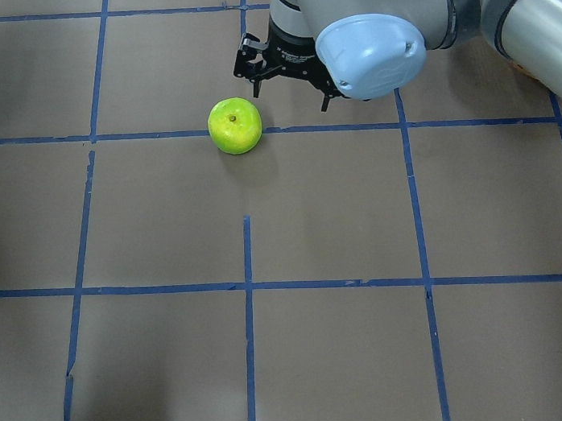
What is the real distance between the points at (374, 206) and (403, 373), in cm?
22.7
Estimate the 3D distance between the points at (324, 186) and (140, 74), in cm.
35.6
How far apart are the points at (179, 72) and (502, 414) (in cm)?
66.8
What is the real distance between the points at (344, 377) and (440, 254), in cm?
21.5
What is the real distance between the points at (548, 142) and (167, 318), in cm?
61.9
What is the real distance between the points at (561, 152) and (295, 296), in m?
0.454
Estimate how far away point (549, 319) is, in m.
0.746
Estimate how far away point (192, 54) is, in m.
0.947
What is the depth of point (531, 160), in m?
0.836
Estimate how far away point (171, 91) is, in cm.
91.9
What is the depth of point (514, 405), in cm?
71.1
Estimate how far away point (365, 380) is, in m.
0.725
